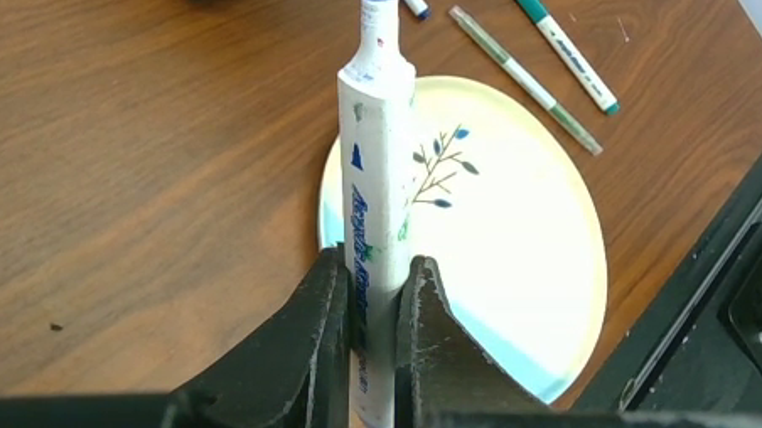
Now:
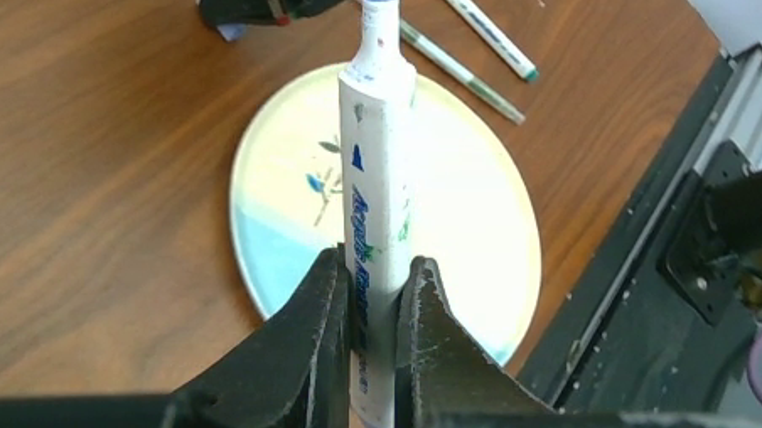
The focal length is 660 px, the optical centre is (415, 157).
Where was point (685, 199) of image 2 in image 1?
[752, 251]
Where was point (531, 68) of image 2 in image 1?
[612, 101]
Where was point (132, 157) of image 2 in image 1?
[232, 144]
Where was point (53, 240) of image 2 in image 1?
[154, 214]
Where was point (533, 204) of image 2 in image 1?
[603, 237]
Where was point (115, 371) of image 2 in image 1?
[198, 348]
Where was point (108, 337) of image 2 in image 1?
[195, 314]
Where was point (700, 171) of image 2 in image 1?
out of view
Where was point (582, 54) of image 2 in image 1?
[662, 93]
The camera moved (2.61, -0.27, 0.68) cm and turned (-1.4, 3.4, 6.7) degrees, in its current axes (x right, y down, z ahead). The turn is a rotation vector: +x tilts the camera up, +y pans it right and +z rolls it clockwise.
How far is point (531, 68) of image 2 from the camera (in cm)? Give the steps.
Match in image 1: (612, 101)
Lens distortion: small
Corrected for the turn = (612, 101) rotated by (1.4, -3.4, -6.7) degrees = (562, 66)
Parallax in x = 562 - 531 = 31 px
Pixels from centre = 562 - 415 = 147 px
Depth = (focal length * move right - pixels from centre * move ahead) / parallax = (660 * 2.61 - 147 * 0.68) / 31 = (1722.6 - 99.96) / 31 = 1622.64 / 31 = 52.3 cm
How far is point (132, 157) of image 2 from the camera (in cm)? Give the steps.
Match in image 1: (232, 144)
Lens distortion: small
Corrected for the turn = (232, 144) rotated by (1.4, -3.4, -6.7) degrees = (188, 152)
Parallax in x = 188 - 132 = 56 px
Pixels from centre = 188 - 415 = -227 px
Depth = (focal length * move right - pixels from centre * move ahead) / parallax = (660 * 2.61 - (-227) * 0.68) / 56 = (1722.6 - (-154.36)) / 56 = 1876.96 / 56 = 33.5 cm
